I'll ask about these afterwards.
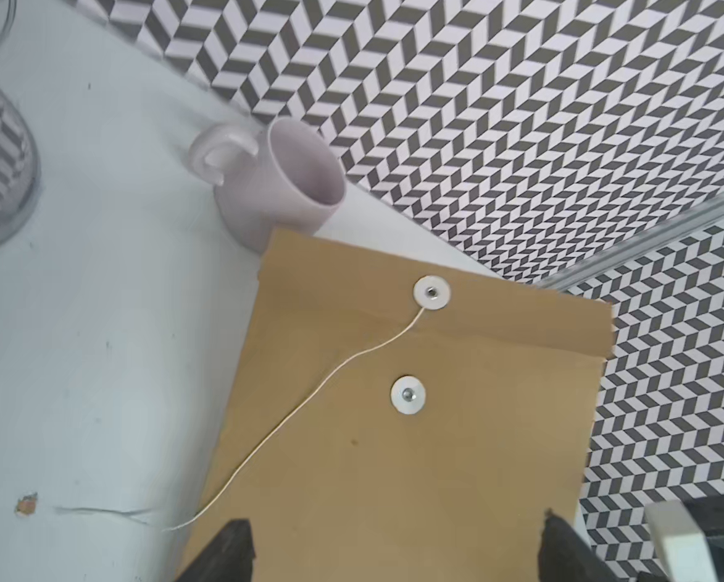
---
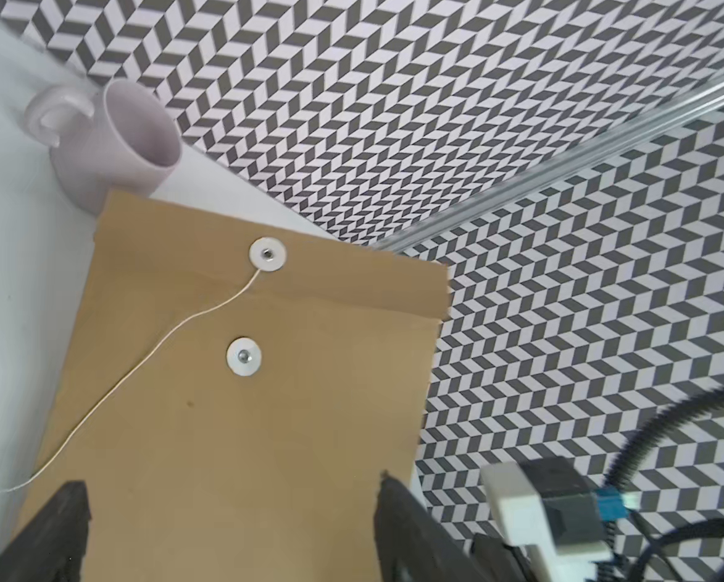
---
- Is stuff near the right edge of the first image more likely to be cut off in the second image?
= no
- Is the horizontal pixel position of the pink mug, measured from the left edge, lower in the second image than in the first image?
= yes
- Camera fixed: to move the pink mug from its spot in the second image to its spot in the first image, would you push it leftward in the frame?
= no
